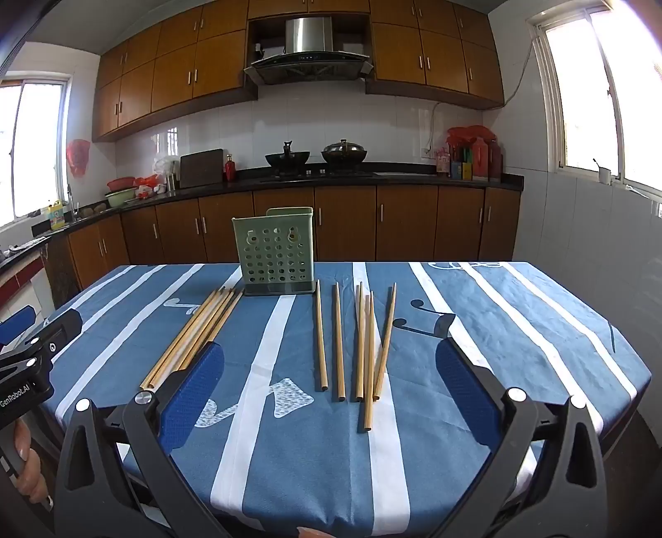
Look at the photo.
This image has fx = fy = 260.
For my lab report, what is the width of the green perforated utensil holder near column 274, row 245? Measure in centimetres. I'd estimate 12.4 centimetres.
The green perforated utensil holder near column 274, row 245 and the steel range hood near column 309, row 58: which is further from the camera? The steel range hood is the more distant one.
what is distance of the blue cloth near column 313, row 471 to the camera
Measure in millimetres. About 157 millimetres.
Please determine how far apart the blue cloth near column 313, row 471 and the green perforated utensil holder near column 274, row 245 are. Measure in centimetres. About 32.4 centimetres.
